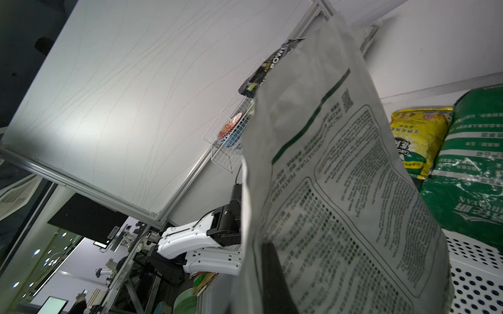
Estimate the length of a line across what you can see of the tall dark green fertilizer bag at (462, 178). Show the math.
Real size ≈ 18.8 cm
Edge pixels: (462, 97), (462, 233)
Size in the image = 233 - 97 = 136 px
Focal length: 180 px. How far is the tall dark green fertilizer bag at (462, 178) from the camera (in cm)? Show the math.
Depth = focal length * real size / size in the image = 180 * 18.8 / 136 = 24.9 cm
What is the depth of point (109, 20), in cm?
53.8
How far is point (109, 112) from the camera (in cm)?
60.6
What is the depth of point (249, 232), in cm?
8.6
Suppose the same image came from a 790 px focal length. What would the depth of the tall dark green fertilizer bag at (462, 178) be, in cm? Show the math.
Depth = focal length * real size / size in the image = 790 * 18.8 / 136 = 109.2 cm
